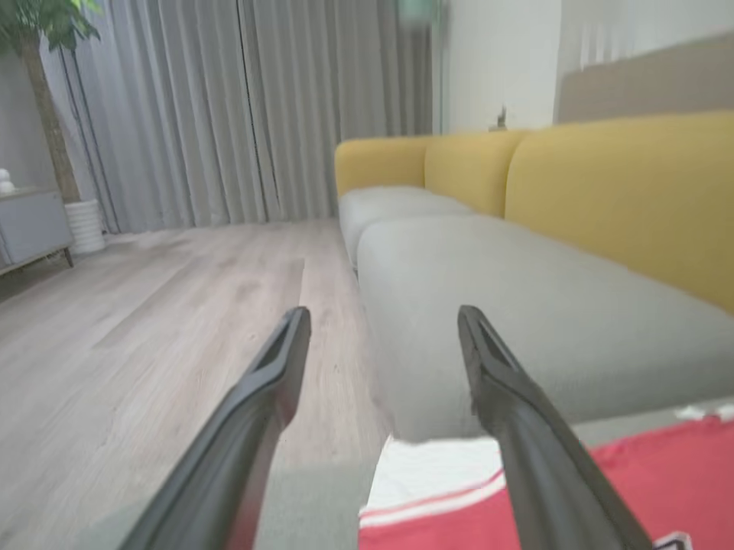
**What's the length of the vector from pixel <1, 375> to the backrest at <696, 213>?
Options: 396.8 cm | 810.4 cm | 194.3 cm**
194.3 cm

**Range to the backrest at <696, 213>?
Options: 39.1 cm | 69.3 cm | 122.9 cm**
69.3 cm

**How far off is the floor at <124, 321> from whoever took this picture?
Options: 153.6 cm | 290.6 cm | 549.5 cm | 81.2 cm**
153.6 cm

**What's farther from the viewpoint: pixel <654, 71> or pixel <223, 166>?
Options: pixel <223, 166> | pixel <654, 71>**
pixel <223, 166>

